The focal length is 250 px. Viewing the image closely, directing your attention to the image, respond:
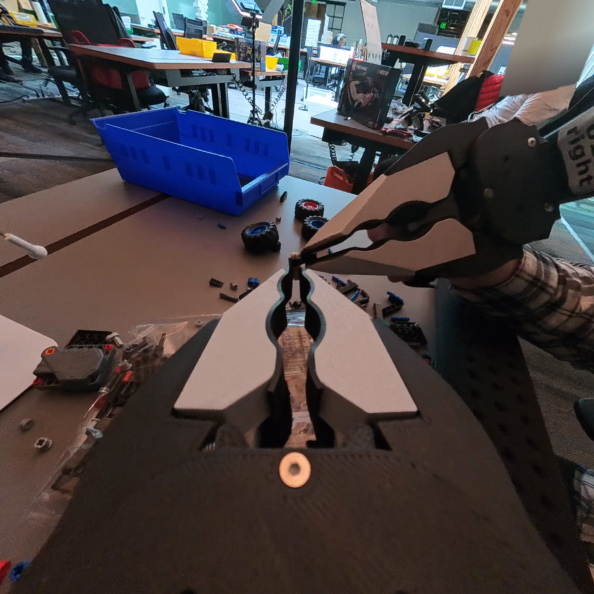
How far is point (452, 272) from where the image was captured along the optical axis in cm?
15.2

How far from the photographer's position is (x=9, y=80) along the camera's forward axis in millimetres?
3507

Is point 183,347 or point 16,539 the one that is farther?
point 16,539

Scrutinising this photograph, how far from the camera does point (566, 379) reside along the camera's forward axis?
1.195 metres

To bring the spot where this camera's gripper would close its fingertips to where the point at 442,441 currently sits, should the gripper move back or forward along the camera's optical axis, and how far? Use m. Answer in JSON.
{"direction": "back", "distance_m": 0.094}

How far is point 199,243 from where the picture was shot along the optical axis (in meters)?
0.390

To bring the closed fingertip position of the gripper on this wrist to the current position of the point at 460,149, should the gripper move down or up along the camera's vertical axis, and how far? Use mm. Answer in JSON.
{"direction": "up", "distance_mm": 72}

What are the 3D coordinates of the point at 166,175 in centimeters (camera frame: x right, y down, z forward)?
(-23.7, -22.1, 45.1)

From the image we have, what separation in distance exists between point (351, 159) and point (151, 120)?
2717mm

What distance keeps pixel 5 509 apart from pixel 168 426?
8.58 inches

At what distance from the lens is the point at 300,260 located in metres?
0.149

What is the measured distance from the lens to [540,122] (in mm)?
1275

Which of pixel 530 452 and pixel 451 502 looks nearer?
pixel 451 502

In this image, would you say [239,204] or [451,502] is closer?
[451,502]

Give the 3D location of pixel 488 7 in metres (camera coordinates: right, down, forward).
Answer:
(3.325, -5.008, 4.317)

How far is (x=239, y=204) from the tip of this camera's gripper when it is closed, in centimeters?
33.3

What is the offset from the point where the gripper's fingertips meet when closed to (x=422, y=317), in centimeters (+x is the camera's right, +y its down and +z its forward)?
(16.9, 4.4, 18.4)

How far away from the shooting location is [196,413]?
0.064m

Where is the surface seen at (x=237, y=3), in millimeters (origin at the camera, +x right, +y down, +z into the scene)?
(-523, -2577, 2189)

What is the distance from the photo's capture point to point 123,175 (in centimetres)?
49.3

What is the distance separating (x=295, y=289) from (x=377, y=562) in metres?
0.305

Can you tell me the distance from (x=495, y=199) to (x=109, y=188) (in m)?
0.595

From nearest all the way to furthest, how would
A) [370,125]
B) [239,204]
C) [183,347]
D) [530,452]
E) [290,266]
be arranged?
[183,347]
[290,266]
[530,452]
[239,204]
[370,125]

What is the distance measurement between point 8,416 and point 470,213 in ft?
1.221

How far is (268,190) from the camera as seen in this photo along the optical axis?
50.1 centimetres

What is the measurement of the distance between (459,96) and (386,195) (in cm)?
280.7

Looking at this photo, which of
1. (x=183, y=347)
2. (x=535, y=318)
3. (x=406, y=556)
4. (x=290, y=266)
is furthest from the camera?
(x=535, y=318)
